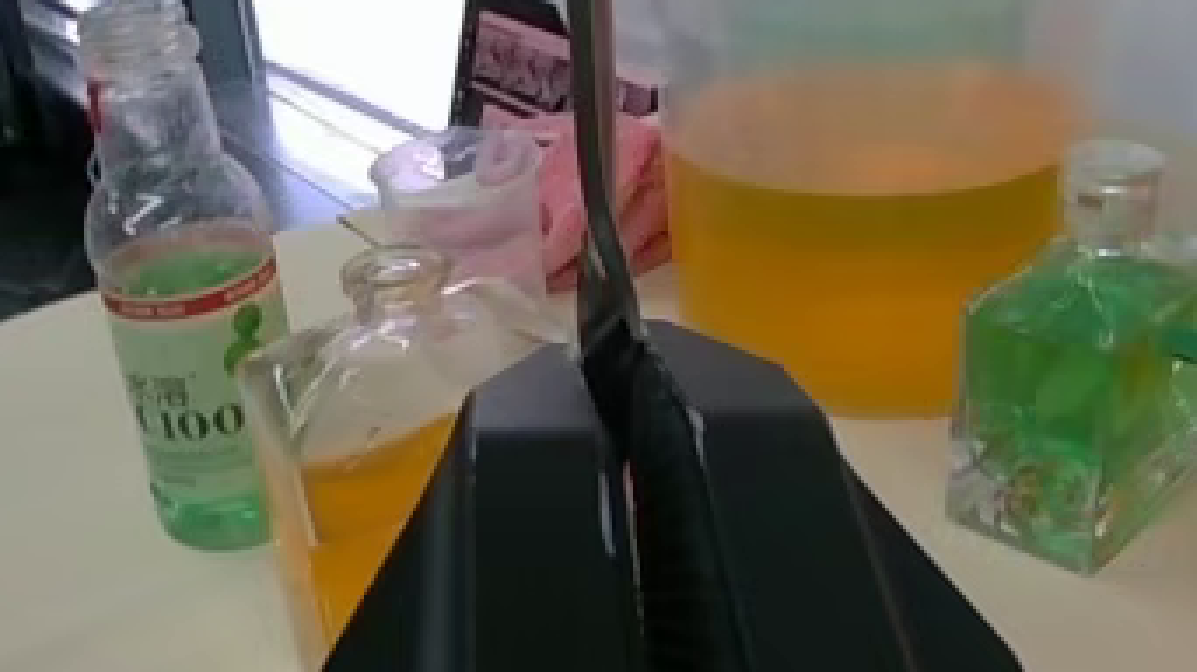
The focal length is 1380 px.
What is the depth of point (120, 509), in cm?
53.8
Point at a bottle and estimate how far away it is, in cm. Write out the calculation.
Pixel: (1079, 425)
Edges: (1057, 560), (1118, 141)
Span in the image = sqrt((1118 - 1057)^2 + (560 - 141)^2) = 423 px
Physical span ≈ 14.1 cm
Distance from the camera = focal length * physical span / span in the image = 1380 * 14.1 / 423 = 46.0 cm
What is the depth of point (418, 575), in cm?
6.8
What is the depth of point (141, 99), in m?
0.460
